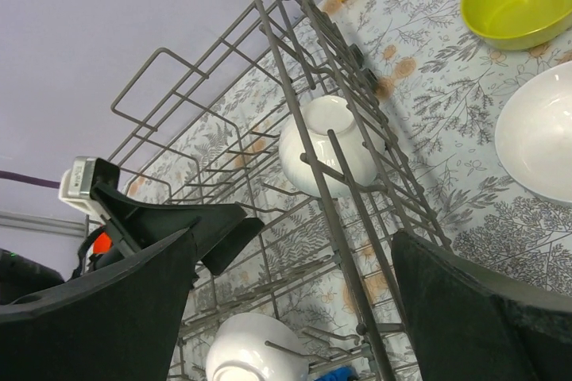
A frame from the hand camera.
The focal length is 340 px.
Need depth of the yellow-green bowl near (517, 24) from the camera. Report lengths in centimetres. Number only.
=> 35.9
how far sideways is the yellow-green bowl near (517, 24) from the tool tip
Report lengths in centimetres. Number only. Positive means right.
=> 23.6
